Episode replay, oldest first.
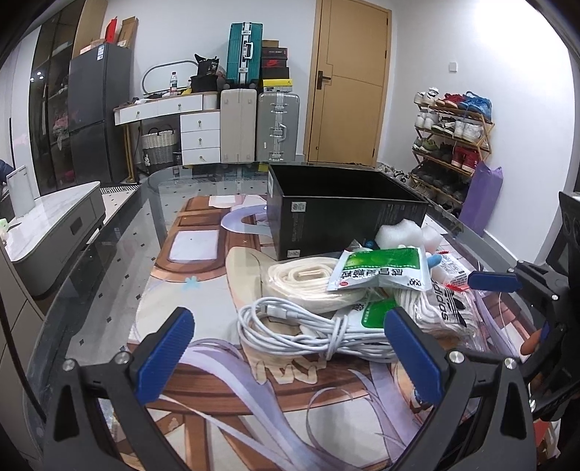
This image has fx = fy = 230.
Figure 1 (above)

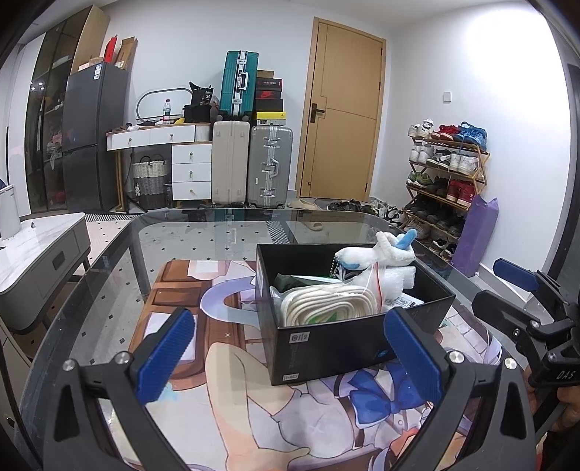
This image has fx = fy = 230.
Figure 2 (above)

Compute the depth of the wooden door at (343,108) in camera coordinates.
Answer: About 84.3 in.
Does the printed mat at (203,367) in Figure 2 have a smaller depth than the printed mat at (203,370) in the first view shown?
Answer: No.
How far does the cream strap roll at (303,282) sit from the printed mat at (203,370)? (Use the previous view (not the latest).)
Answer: About 4.0 in.
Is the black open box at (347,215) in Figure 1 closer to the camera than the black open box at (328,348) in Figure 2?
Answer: No.
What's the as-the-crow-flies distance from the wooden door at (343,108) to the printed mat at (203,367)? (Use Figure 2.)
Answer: About 101.1 in.
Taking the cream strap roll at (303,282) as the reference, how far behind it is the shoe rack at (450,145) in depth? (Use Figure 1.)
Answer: About 45.1 in.
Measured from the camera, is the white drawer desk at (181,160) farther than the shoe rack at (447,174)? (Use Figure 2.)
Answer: Yes.
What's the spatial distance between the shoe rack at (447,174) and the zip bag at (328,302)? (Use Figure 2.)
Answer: About 68.1 in.
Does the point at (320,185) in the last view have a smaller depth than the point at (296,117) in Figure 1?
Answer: No.
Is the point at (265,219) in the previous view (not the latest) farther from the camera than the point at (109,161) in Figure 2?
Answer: No.
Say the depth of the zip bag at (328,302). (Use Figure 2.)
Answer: About 6.1 in.
